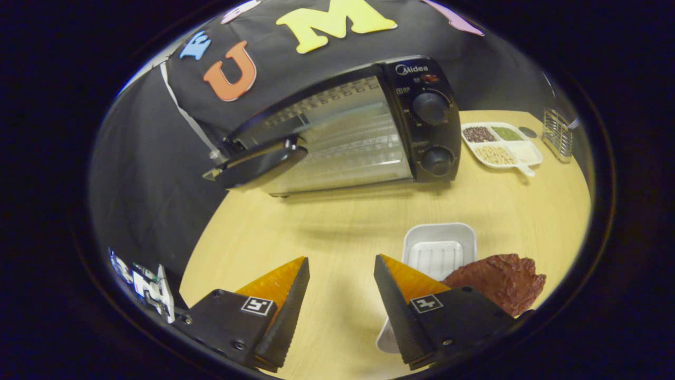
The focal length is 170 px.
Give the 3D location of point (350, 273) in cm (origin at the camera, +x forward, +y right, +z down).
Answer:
(19.3, 1.1, 11.7)

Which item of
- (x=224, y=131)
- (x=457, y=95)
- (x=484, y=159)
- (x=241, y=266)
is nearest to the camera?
(x=484, y=159)

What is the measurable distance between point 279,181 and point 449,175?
0.912 feet

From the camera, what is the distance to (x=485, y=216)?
0.162 m

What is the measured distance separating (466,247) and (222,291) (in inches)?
8.96

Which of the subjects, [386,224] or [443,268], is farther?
[386,224]

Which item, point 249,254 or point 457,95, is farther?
point 457,95

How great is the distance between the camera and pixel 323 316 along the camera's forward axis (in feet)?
0.508

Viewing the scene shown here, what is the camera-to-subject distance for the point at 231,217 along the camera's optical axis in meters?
0.427

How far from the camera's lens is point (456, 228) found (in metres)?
0.152

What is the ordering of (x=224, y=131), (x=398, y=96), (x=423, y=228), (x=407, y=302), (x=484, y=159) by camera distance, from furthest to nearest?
(x=224, y=131) → (x=484, y=159) → (x=423, y=228) → (x=398, y=96) → (x=407, y=302)

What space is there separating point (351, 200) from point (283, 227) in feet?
0.465

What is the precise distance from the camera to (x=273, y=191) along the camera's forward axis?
334 mm

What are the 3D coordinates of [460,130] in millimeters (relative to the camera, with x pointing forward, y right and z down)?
(142, 132, -81)

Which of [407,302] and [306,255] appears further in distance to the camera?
[306,255]

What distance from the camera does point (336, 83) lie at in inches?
5.51

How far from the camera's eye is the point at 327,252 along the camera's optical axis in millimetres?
230

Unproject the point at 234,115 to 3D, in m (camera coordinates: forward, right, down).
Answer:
(0.574, -0.491, -0.402)

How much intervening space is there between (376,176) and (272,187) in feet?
0.668

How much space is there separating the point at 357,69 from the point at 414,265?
24.8 cm

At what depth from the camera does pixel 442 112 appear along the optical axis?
12.2 cm

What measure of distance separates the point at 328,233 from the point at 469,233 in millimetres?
199

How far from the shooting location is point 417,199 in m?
0.233
